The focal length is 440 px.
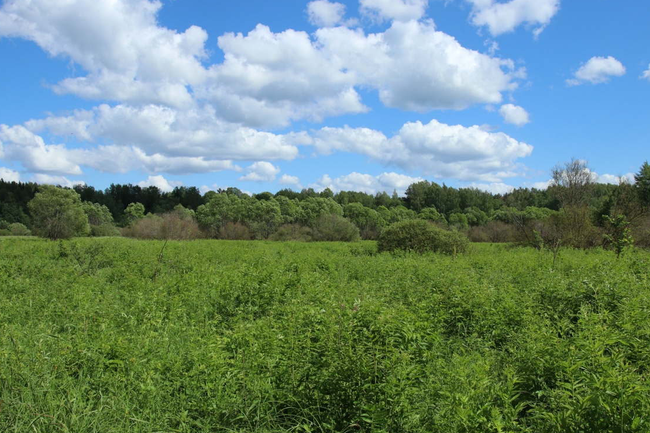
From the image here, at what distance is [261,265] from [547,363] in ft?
30.5

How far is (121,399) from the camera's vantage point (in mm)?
4105

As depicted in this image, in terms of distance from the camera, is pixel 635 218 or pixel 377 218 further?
pixel 377 218

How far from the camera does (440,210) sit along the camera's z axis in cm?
7094

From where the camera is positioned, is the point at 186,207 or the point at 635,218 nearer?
the point at 635,218

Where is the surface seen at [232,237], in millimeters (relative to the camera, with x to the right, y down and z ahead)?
(-9818, 2278, 46866)

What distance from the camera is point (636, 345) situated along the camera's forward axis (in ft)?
15.2

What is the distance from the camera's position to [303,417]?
3.72 meters

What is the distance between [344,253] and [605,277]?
14621 millimetres

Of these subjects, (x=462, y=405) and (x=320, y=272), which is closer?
(x=462, y=405)

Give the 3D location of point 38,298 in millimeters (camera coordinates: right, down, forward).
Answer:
(-5412, 1568, 8359)

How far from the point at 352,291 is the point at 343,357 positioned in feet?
13.9

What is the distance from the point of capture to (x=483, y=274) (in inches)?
459

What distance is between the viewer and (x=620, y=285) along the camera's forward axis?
7.40 metres

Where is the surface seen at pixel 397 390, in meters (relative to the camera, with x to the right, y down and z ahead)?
(0.58, 1.40, 3.49)

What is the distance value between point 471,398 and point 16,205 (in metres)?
61.7

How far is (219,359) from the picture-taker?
4.47 meters

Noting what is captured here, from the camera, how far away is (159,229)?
132ft

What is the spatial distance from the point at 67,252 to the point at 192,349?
1517 cm

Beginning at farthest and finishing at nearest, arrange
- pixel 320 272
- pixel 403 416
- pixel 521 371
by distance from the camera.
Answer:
1. pixel 320 272
2. pixel 521 371
3. pixel 403 416

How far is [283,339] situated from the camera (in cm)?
507

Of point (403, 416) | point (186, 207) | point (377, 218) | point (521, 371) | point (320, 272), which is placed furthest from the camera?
point (186, 207)

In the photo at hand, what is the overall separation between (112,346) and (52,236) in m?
36.6
